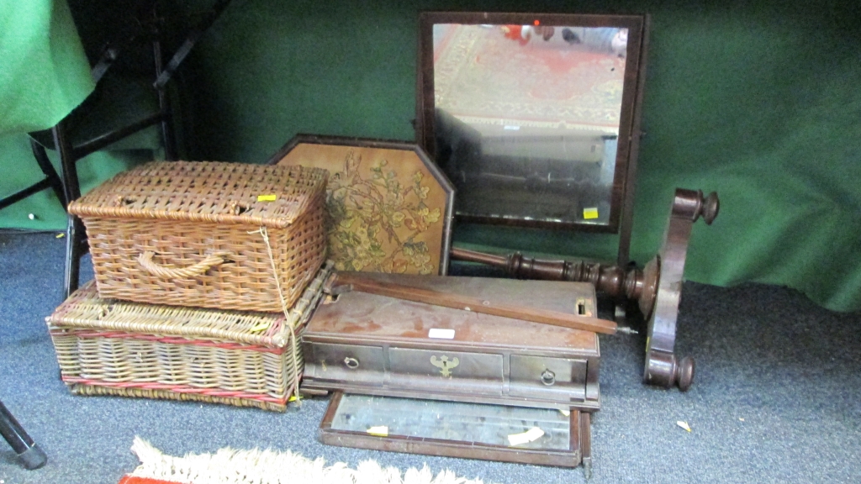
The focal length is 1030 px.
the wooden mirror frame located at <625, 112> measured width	51 centimeters
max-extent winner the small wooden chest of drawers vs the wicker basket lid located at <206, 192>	the small wooden chest of drawers
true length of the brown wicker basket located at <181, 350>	45 centimeters
